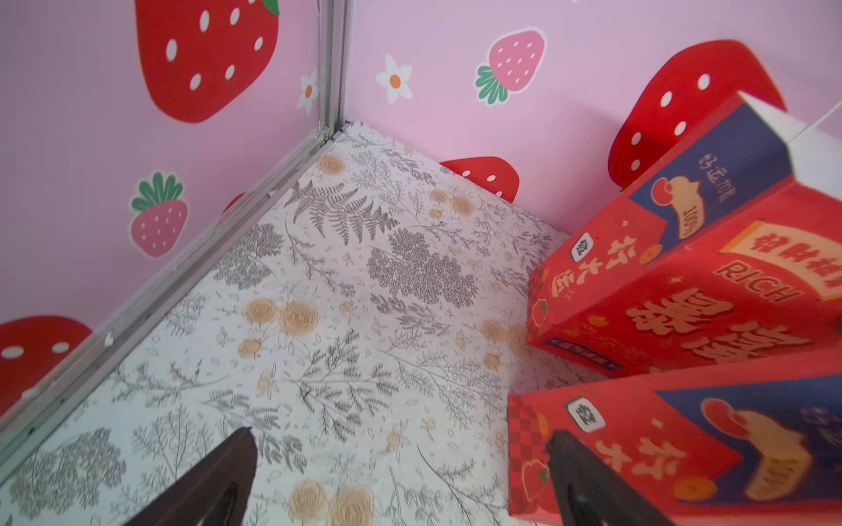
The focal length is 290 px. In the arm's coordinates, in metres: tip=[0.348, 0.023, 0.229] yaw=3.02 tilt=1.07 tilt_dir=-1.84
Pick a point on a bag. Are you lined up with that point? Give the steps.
Bag: pixel (660, 437)
Going straight down, the gripper lands at: (349, 465)
Error right in the picture ≈ 0.182 m
Error up in the picture ≈ 0.011 m
Picture right, in the arm's axes = (cos(yaw), sin(yaw)) = (cos(3.02), sin(3.02)) = (-0.993, 0.121)
Picture up, in the arm's axes = (-sin(yaw), cos(yaw)) = (-0.121, -0.993)
Move = error right × picture right + error up × picture up = 0.182 × (-0.993, 0.121) + 0.011 × (-0.121, -0.993) = (-0.182, 0.011) m
Goal = tip + move = (0.348, 0.023) + (-0.182, 0.011) = (0.166, 0.034) m
Distance to move = √((-0.182)² + 0.011²) = 0.182 m
Lined up (within 0.02 m)? 0.182 ≥ 0.02, so no
